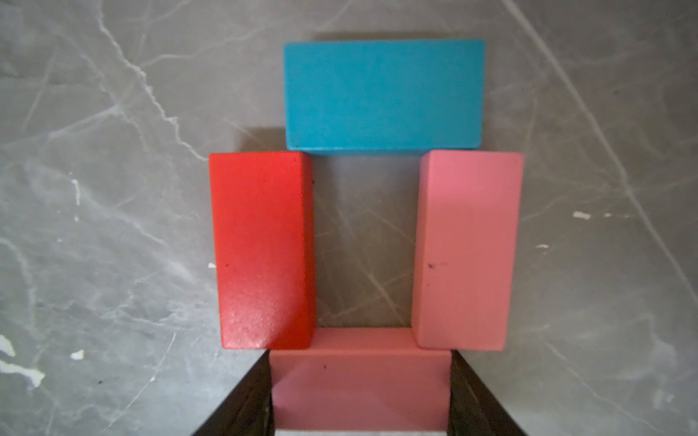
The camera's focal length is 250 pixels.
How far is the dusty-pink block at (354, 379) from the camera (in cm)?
8.1
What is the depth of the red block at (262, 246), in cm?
7.4
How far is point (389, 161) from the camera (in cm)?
8.8
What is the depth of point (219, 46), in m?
0.09
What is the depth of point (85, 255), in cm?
9.4
